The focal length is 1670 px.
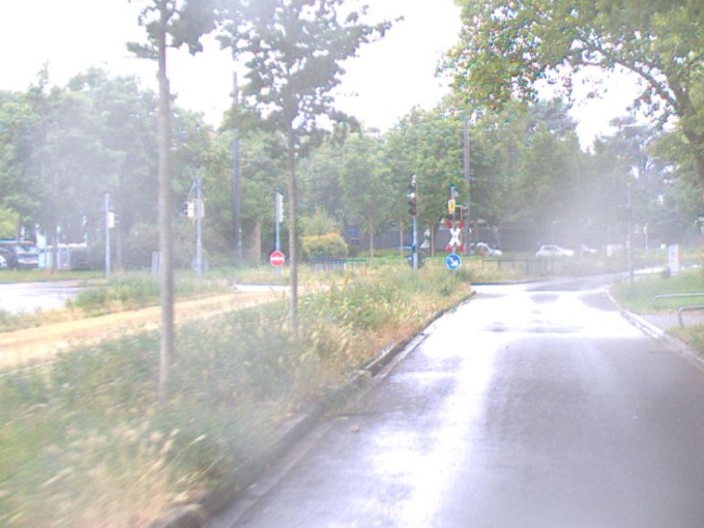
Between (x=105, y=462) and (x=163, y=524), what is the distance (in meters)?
1.42

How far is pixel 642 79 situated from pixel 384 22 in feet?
107

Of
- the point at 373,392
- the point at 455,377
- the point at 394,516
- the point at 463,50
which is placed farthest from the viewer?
the point at 463,50

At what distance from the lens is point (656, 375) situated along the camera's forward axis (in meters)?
19.7

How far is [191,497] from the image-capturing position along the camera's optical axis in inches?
330

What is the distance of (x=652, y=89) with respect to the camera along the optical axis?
52.0m

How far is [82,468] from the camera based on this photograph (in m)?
9.40

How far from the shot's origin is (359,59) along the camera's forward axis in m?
20.2

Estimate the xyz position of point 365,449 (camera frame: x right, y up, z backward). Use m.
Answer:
(0.11, -1.30, -12.41)

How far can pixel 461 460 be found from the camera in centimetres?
1204

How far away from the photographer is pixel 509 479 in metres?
10.9

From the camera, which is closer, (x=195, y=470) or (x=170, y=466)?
(x=170, y=466)

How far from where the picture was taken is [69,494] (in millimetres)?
8987

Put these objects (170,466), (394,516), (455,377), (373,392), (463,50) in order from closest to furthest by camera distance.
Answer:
(170,466) < (394,516) < (373,392) < (455,377) < (463,50)

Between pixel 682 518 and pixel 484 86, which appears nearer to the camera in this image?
pixel 682 518

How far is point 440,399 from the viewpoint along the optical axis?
16668mm

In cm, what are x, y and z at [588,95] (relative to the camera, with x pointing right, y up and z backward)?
(798, 543, -5610)

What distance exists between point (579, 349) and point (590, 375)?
16.9ft

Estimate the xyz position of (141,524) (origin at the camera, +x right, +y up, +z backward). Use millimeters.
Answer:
(-1022, -1222, -8443)

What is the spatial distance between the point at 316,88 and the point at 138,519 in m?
12.5

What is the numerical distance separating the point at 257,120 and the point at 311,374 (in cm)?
583

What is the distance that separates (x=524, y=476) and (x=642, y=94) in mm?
42035
